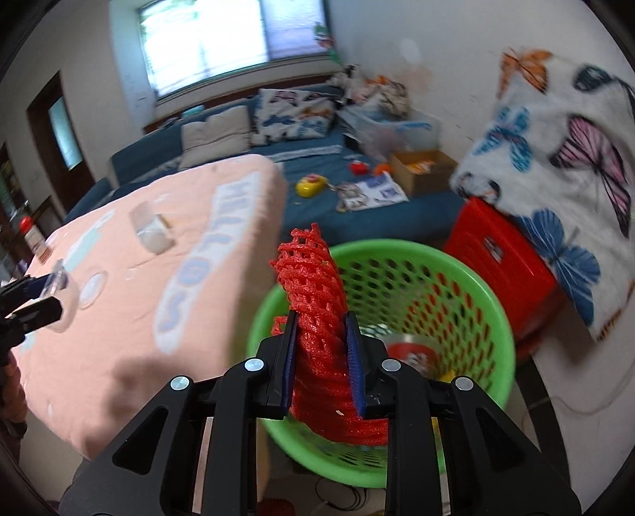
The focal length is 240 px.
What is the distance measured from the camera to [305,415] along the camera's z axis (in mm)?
89

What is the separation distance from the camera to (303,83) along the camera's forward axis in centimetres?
184.2

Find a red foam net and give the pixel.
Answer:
(313, 285)

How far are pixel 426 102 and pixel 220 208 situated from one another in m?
1.073

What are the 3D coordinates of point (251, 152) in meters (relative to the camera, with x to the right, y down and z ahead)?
(-0.484, -0.734, 1.576)

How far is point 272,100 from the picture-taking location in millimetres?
1543

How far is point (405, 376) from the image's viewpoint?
0.228 feet

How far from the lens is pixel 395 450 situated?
4.3cm

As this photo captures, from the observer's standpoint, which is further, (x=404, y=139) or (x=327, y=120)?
(x=327, y=120)

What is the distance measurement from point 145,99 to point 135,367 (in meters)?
2.819

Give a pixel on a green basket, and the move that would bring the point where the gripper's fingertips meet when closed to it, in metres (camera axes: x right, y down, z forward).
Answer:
(493, 301), offset (0.189, 0.014, 0.088)

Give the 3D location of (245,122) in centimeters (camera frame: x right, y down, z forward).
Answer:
(-58.1, -102.9, 162.7)

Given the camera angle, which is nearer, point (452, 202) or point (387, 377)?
point (387, 377)

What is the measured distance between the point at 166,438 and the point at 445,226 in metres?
0.926

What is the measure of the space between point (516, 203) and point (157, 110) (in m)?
3.118

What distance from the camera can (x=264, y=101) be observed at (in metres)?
1.550

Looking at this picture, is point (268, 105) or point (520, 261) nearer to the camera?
point (520, 261)

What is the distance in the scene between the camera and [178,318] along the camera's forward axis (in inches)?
9.78

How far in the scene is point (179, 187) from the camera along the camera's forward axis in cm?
52.5
